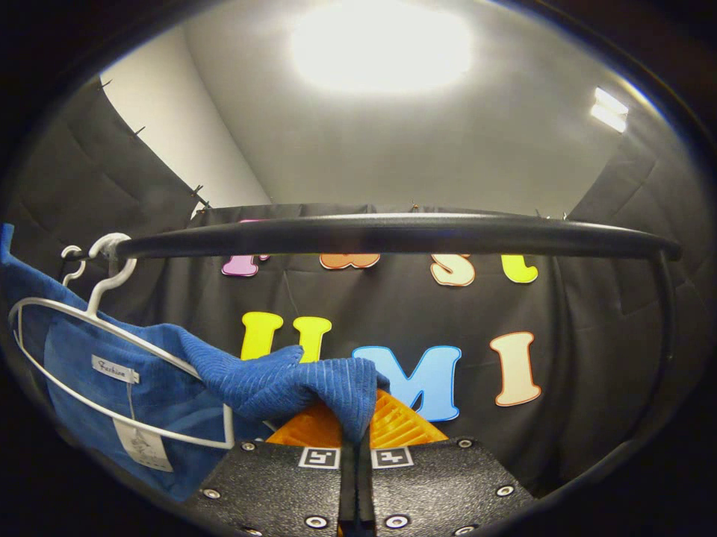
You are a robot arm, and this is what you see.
Query: Next: the rail at <399, 237> or the surface at <180, 136>, which is closer to the camera?
Result: The rail at <399, 237>
Query: Estimate the distance from the camera to the surface at <503, 200>.
Result: 2.39 metres
Query: Between the surface at <370, 454> and the surface at <317, 114>, which is at greater depth?
Result: The surface at <317, 114>
Query: What is the distance between the camera and the surface at <259, 136>?
Result: 2.10 metres
Query: What is the depth value of the surface at <340, 113>?
Result: 1.80 metres
Query: How far is the surface at <482, 183> from where the picture was taken?
Result: 2.28 metres
